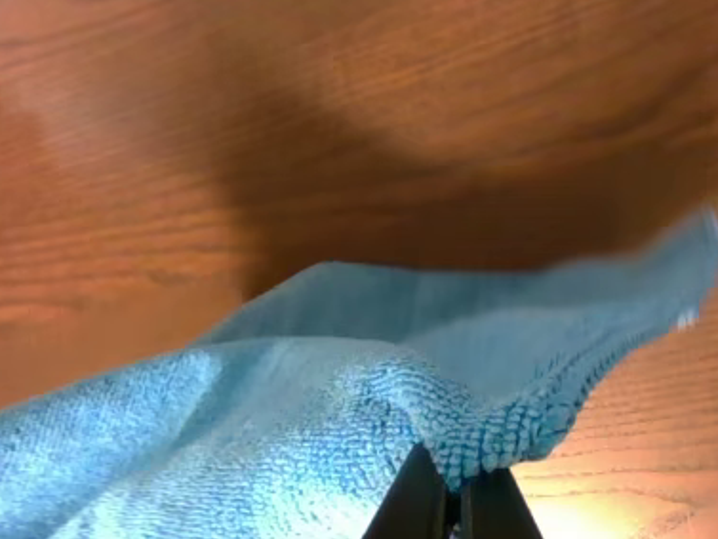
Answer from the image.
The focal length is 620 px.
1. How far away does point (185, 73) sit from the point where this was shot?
About 44.5 cm.
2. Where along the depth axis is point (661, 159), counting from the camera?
About 29.4 cm.
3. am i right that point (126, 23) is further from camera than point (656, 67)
Yes.
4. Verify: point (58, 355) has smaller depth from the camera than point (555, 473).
No.
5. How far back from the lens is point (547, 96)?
About 32.3 cm.
